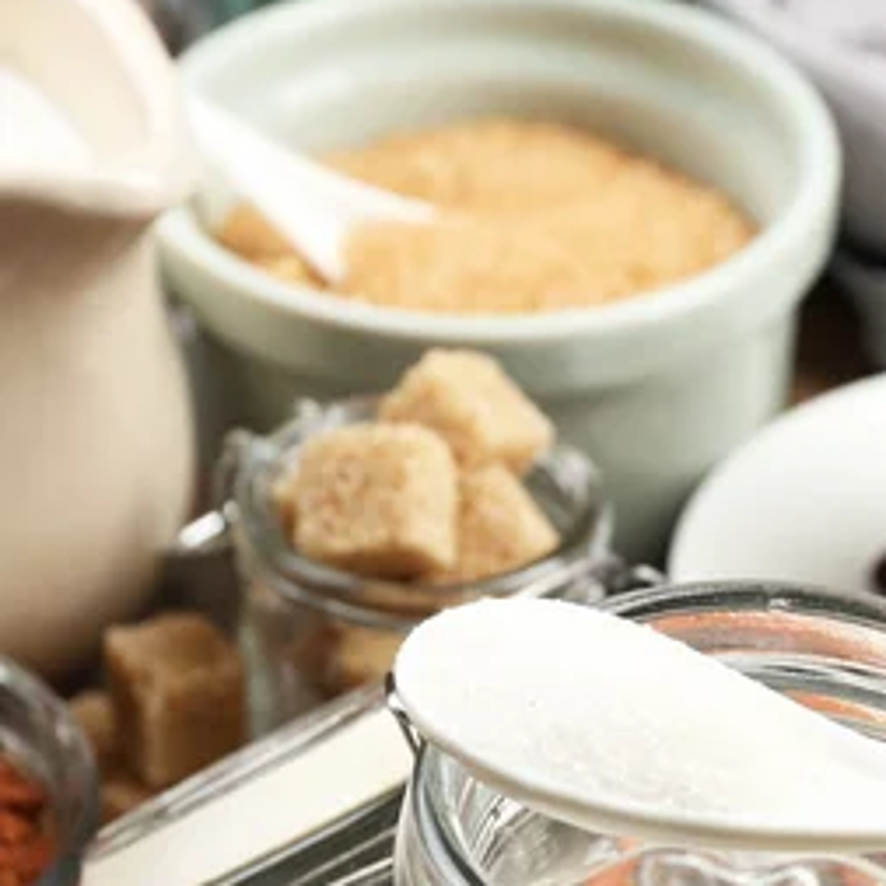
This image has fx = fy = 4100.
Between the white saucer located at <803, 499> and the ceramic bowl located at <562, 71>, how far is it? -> Approx. 3.7 in
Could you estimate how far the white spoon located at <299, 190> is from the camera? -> Approx. 23.8 in
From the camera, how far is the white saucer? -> Approx. 23.3 in
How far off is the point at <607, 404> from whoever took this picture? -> Approx. 23.1 in
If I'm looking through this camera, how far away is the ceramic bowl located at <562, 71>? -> Approx. 25.3 in
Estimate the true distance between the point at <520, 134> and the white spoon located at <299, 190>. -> Approx. 1.9 in
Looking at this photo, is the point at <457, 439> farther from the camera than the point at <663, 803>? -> Yes
